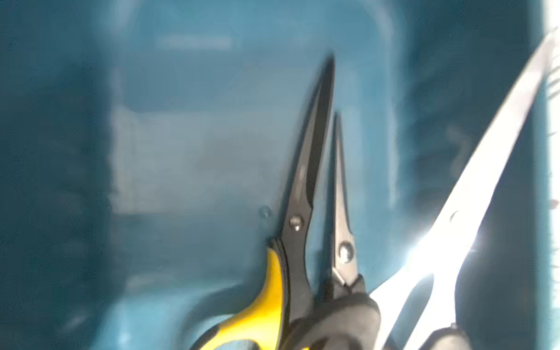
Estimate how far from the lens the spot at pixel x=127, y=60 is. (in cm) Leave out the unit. 14.1
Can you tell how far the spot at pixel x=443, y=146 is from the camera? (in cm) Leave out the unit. 13.3
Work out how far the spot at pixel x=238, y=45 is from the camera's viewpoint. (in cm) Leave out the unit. 14.9
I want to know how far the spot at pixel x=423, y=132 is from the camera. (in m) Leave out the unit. 0.143
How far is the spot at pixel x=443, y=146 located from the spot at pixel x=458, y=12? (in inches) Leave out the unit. 1.8
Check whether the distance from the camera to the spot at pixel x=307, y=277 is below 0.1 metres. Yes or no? no
